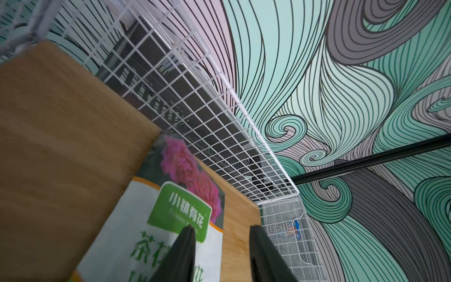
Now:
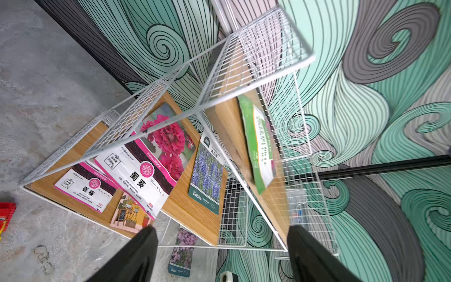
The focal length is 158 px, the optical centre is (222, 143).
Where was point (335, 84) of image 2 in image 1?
[319, 71]
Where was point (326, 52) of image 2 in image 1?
[299, 26]
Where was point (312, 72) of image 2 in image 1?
[284, 62]
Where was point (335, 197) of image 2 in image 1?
[335, 199]
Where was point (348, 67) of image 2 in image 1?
[335, 43]
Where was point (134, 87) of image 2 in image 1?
hidden
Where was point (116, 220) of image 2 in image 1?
out of view
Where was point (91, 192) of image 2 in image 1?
out of view
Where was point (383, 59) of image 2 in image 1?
[386, 24]
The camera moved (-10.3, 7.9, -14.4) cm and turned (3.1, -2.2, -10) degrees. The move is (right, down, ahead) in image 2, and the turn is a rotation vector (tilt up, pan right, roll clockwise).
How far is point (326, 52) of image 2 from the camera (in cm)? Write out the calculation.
Same point in image 1: (299, 26)
Lens distortion: small, but non-square pixels can throw off triangulation
Depth: about 40.3 cm
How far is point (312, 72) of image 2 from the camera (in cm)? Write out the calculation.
Same point in image 1: (284, 62)
Lens distortion: small, but non-square pixels can throw off triangulation
Depth: about 44.6 cm
